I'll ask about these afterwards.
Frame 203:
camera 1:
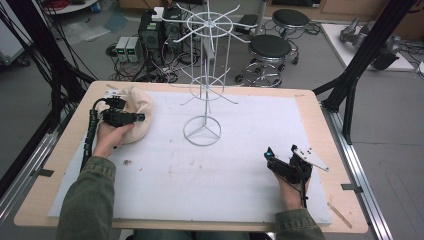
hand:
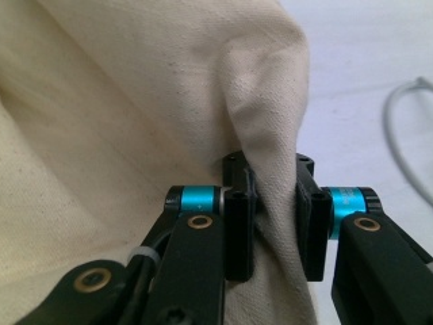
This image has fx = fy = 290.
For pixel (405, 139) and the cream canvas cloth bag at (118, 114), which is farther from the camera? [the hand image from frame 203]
Probably pixel (405, 139).

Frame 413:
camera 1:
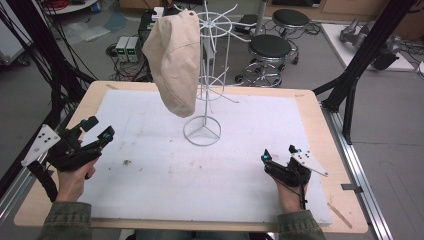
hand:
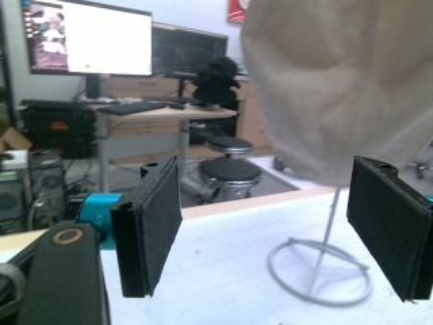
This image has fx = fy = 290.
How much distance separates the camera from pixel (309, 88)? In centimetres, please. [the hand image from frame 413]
24.7 centimeters, roughly.

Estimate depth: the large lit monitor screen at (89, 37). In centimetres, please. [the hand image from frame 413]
Looks like 148.3 centimeters.

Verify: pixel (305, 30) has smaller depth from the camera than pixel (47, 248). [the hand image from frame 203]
No.

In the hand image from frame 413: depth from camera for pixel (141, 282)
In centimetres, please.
That's 7.4 centimeters.

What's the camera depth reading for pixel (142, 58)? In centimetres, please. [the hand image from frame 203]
Around 11.6 centimeters.

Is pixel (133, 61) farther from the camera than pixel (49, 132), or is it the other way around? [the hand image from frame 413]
Looks like pixel (49, 132).

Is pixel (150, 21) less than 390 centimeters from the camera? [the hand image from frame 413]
Yes.

